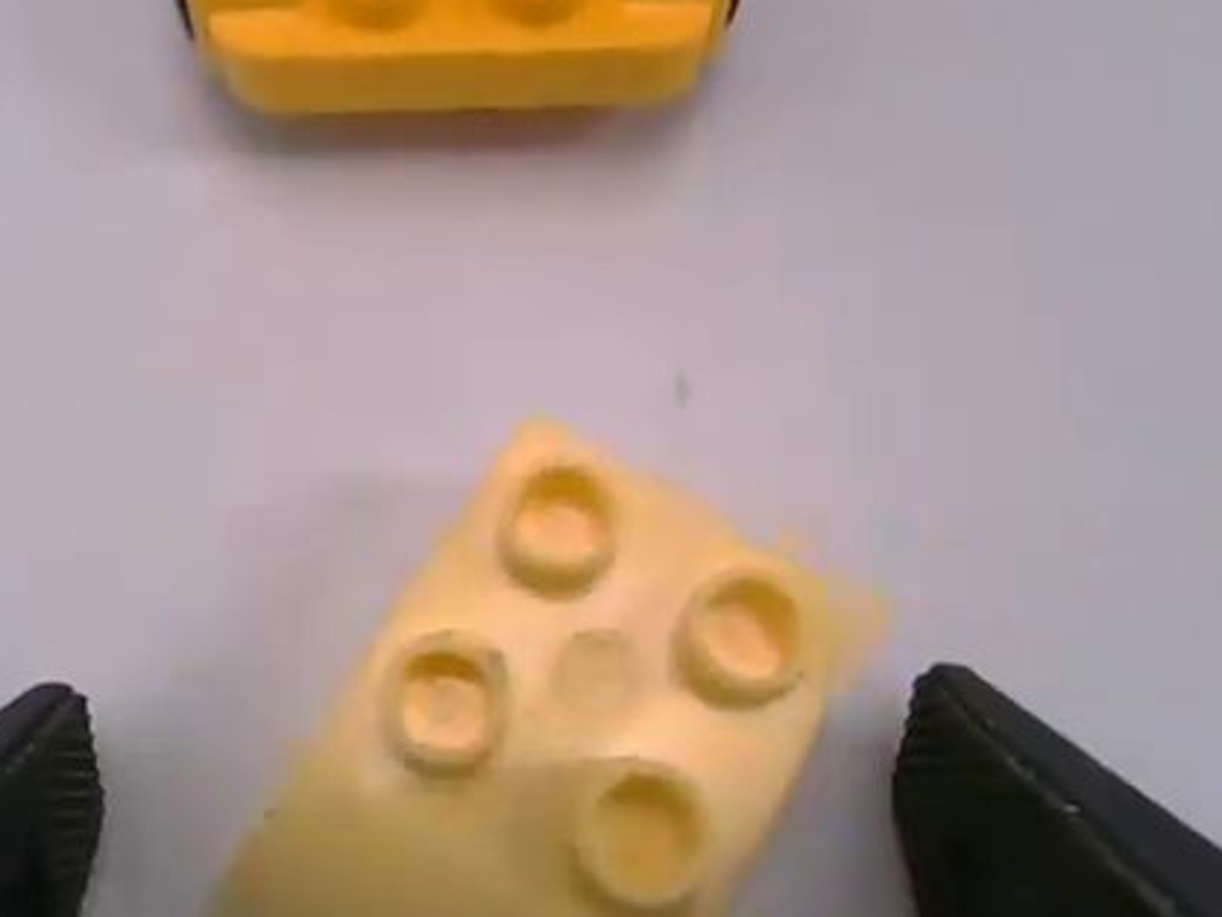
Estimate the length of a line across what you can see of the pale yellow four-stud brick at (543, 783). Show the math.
Actual size ≈ 3.2 cm
Opposite edges: (349, 674), (735, 891)
Size in pixels = √((735 - 349)² + (891 - 674)²) = 443 px
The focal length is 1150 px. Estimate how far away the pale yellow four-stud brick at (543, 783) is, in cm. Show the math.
Distance from the camera = focal length × actual size / size in pixels = 1150 × 3.2 / 443 = 8.3 cm
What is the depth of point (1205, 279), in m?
0.126
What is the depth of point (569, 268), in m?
0.126
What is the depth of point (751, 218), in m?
0.129
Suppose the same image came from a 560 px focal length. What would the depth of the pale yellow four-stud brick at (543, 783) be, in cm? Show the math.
Distance from the camera = focal length × actual size / size in pixels = 560 × 3.2 / 443 = 4.0 cm
